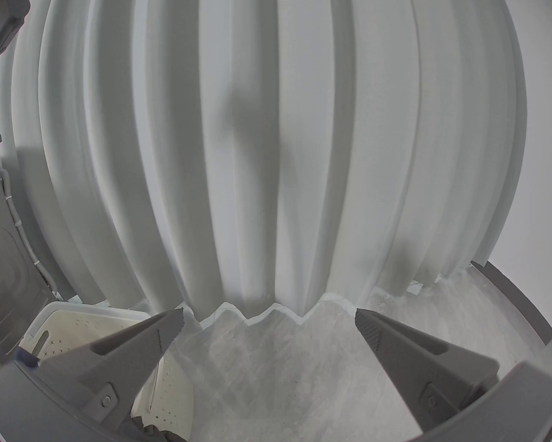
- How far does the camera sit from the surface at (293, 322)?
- 68.1 cm.
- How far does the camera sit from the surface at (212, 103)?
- 38.5 cm.
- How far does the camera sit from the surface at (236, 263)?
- 56.1 cm.
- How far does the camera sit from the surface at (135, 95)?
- 34.7 cm.
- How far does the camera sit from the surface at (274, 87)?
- 39.4 cm.
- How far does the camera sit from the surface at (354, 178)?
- 54.2 cm.
